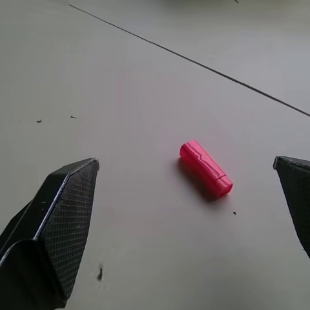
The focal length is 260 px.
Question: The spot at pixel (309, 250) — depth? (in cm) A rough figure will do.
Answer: Depth: 8 cm.

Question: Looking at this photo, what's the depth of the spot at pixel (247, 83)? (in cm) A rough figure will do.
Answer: 20 cm.

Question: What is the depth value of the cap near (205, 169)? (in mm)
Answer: I'd estimate 133 mm.

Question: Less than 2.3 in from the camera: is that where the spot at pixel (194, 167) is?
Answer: No.

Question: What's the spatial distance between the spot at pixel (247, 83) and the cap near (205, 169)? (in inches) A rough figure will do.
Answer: That's roughly 4 in.

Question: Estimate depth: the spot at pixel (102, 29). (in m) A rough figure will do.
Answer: 0.25 m, roughly.

